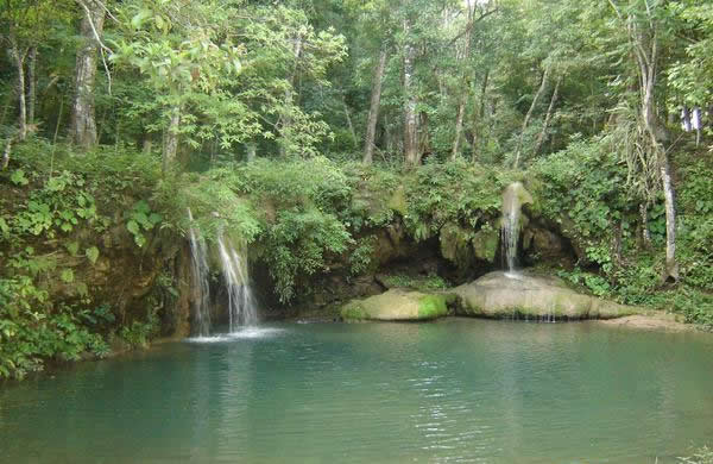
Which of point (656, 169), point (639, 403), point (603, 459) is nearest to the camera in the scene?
point (603, 459)

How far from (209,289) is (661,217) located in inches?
508

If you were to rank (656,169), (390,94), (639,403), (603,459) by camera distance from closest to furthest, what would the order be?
(603,459)
(639,403)
(656,169)
(390,94)

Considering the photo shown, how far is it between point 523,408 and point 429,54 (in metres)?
13.9

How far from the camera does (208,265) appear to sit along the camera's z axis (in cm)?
1256

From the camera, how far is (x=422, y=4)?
17.0 m

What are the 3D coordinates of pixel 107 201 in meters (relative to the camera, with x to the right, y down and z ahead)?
(-4.45, -0.54, 10.01)

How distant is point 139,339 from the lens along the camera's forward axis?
1082cm

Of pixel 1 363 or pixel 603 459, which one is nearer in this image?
pixel 603 459

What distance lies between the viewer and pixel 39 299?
8.79 meters

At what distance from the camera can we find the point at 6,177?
29.8 feet

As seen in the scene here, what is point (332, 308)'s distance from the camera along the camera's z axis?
1636cm

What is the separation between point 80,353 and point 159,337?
7.88 ft

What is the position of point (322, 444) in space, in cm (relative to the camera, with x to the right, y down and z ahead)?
(-35, 219, 578)

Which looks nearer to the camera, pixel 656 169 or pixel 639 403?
pixel 639 403

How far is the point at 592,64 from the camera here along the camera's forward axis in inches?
748

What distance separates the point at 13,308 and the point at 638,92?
1680 centimetres

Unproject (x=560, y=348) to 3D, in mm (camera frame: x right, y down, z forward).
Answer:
(4005, 2277, 10992)

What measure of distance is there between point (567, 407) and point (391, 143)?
18.3 meters

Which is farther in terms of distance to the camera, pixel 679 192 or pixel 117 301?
pixel 679 192

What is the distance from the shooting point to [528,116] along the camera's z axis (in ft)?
71.1

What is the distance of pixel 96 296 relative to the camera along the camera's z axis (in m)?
10.1

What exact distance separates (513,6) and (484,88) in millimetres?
3224
